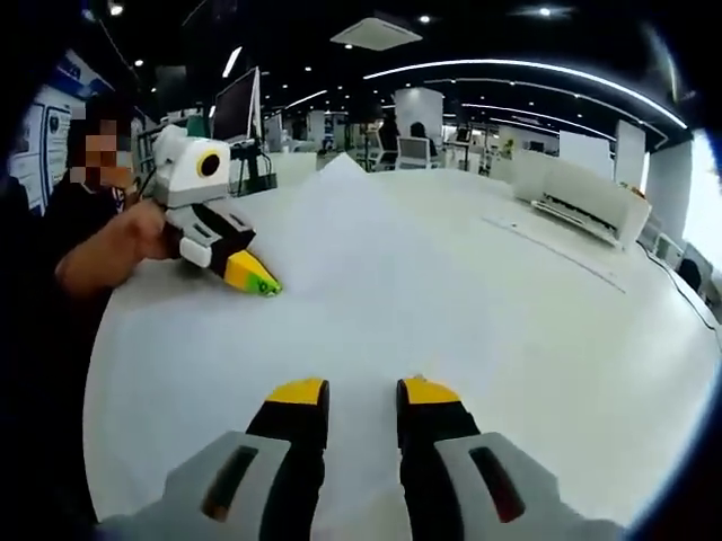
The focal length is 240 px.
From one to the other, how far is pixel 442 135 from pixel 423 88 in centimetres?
140.5

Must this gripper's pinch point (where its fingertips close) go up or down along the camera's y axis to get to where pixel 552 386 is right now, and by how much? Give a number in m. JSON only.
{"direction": "down", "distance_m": 0.020}

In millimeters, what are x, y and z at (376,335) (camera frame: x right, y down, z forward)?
(10, 42, 158)

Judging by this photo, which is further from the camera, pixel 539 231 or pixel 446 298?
pixel 539 231

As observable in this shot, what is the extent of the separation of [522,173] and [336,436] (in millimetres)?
696

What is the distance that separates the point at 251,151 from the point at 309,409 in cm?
77.1

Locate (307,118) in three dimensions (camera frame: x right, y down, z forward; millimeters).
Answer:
(-1332, -3789, 4812)

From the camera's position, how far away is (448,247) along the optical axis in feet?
0.894

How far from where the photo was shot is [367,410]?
11.1cm

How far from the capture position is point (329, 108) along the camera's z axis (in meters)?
4.754

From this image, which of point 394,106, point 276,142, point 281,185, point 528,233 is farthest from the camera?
point 394,106

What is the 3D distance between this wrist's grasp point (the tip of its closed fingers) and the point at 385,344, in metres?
0.025

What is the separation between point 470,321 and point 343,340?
0.097 m

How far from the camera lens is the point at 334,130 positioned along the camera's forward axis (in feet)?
16.216

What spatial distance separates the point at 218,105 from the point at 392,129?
3049 mm

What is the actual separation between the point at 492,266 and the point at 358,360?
18.4cm

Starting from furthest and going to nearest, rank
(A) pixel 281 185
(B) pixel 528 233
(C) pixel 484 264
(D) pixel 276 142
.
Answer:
(D) pixel 276 142 > (A) pixel 281 185 > (B) pixel 528 233 > (C) pixel 484 264

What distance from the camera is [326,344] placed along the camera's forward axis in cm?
15.1

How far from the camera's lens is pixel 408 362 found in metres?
0.138

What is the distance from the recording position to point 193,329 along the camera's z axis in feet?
0.507

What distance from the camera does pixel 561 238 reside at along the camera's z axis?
31.5 cm

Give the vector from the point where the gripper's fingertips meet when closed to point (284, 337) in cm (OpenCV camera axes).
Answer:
(-6.5, -1.1, 2.7)

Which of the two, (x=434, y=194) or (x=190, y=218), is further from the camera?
(x=434, y=194)

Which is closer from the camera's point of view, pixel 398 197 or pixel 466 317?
pixel 466 317

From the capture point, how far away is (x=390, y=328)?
0.164 m

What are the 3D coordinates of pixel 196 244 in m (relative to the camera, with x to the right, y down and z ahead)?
(-0.137, -0.025, 0.162)

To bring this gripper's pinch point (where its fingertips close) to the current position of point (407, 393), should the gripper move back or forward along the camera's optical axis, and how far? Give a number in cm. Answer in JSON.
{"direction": "back", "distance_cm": 3.0}
